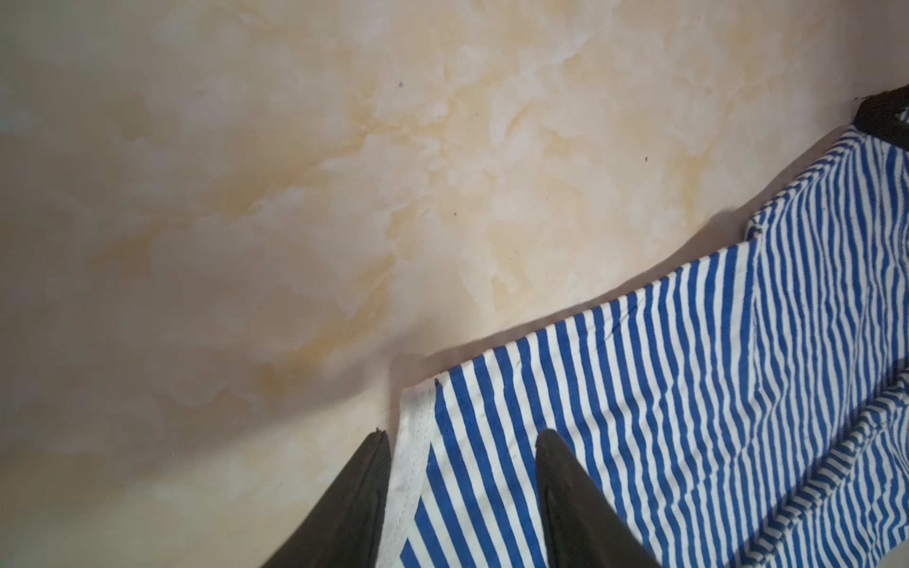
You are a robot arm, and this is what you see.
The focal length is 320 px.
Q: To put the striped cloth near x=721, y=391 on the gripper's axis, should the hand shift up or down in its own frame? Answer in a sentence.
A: It's down in the gripper's frame.
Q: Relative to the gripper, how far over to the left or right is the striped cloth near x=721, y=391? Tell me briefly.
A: 5.7 inches to the right, roughly.
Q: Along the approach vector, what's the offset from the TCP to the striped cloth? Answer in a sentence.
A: I'd say 2.6 inches.
